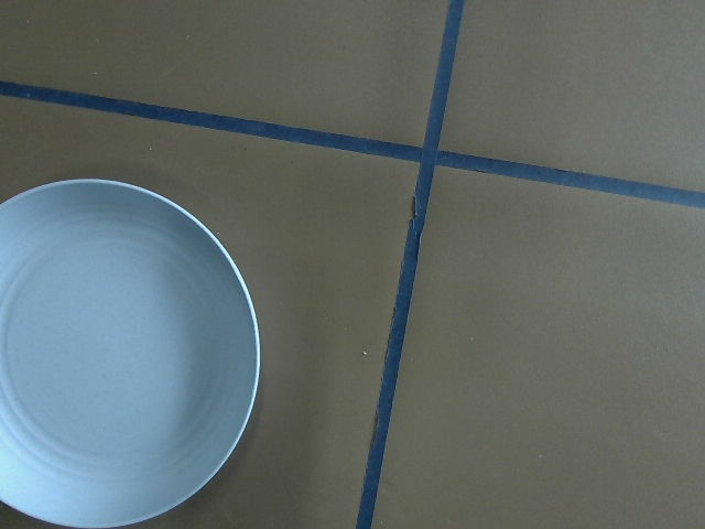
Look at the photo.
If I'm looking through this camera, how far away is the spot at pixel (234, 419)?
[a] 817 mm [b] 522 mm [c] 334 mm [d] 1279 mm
c
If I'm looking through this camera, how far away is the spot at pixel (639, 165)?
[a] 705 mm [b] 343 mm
b
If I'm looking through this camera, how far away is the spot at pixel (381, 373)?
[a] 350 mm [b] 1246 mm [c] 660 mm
a
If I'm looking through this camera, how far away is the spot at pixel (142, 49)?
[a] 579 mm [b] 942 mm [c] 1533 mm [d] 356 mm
d
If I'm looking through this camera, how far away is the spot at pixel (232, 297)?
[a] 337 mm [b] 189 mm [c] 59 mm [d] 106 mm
a
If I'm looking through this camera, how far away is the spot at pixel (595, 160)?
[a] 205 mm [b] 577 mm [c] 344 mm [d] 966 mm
c
